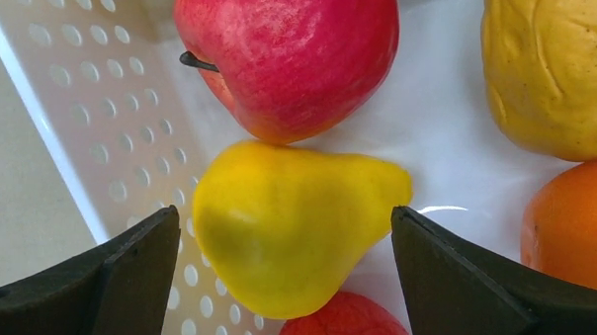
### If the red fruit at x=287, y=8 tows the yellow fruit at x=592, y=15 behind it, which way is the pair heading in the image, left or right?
left

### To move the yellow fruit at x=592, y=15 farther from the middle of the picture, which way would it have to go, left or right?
right

